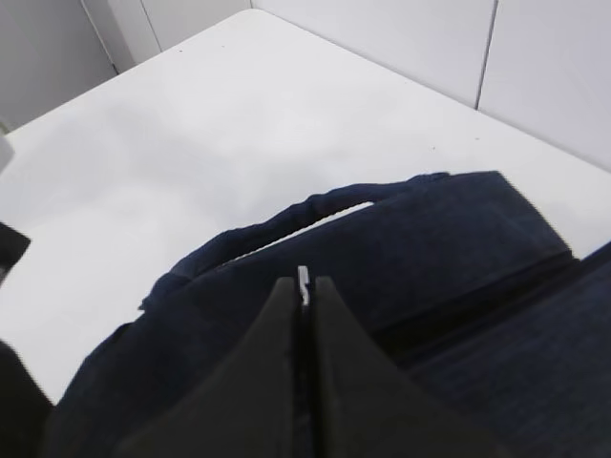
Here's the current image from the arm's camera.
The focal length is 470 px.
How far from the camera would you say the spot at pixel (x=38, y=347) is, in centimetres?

39.4 cm

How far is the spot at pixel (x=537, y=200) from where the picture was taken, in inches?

16.7 in

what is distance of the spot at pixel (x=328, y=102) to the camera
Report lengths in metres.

0.556 m

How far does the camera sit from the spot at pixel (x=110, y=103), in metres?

0.616 m

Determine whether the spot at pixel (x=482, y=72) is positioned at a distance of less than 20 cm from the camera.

No

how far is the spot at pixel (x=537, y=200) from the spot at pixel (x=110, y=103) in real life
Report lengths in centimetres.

52.0 cm

